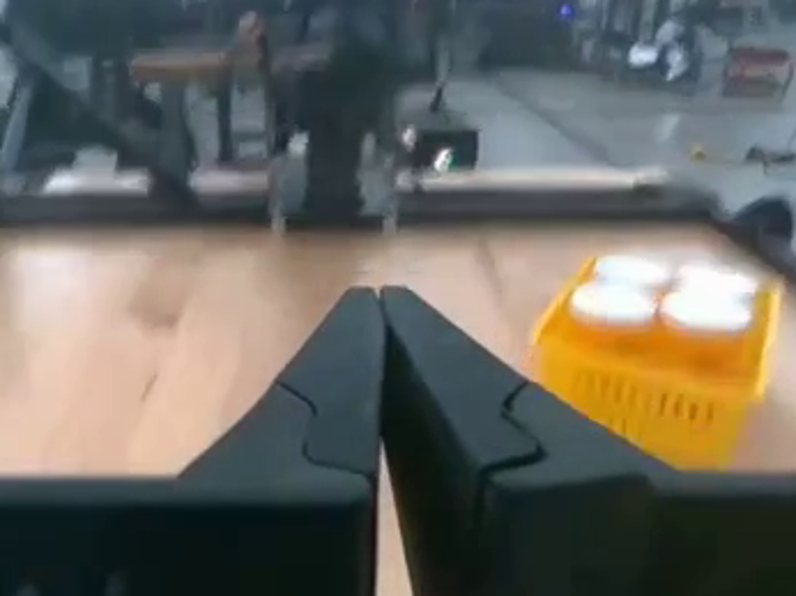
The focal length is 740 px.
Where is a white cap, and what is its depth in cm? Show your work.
Location: (606, 302)
Endpoints: (571, 299), (653, 309)
Apparent span = √((653 − 571)² + (309 − 299)²) = 83 px
True span ≈ 4.3 cm
Distance = focal length × true span ÷ apparent span = 740 × 4.3 ÷ 83 = 38.3 cm
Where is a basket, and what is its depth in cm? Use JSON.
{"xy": [677, 413], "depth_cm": 36.3}
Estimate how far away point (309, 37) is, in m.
0.546
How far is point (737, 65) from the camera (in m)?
4.330
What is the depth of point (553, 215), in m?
0.736
